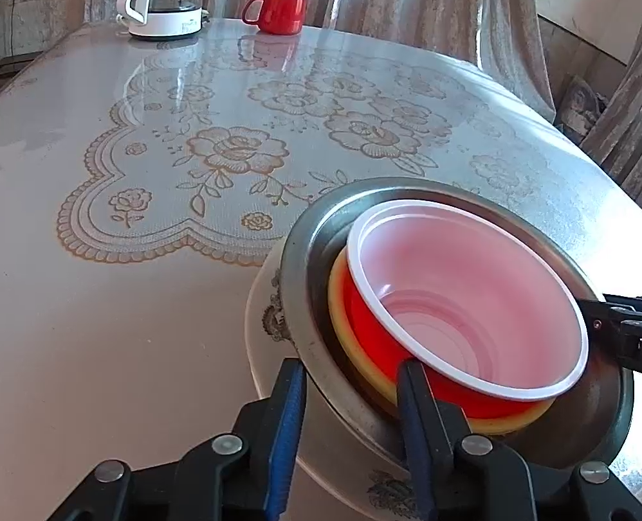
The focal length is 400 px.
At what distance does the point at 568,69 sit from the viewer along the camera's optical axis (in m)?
2.19

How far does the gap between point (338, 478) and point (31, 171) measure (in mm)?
331

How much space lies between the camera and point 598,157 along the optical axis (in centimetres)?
201.5

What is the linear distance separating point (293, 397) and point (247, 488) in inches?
1.29

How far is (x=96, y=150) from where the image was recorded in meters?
0.30

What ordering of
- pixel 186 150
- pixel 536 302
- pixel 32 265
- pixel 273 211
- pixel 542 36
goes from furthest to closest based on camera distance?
1. pixel 542 36
2. pixel 186 150
3. pixel 273 211
4. pixel 32 265
5. pixel 536 302

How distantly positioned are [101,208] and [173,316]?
0.11 metres

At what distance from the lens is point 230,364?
0.632 feet

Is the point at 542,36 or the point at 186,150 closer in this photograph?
the point at 186,150

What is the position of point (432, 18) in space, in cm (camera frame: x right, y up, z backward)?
(50.8, 116.0, -157.3)

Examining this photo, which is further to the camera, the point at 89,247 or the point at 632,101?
the point at 632,101

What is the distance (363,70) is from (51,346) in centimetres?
60.1

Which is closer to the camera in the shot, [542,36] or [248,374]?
[248,374]

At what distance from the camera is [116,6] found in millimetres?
469

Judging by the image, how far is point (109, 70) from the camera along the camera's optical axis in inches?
17.43

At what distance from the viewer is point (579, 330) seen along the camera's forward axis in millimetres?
146

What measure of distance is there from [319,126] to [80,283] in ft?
0.96

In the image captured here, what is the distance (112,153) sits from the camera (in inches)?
11.96

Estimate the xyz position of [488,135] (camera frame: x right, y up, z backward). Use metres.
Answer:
(0.239, 0.182, -0.514)

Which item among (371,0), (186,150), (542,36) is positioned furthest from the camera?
(542,36)

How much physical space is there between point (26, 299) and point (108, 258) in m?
0.06

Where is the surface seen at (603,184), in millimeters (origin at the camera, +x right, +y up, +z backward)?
(468, 131, -528)

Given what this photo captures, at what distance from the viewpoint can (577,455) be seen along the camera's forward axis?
0.402 feet
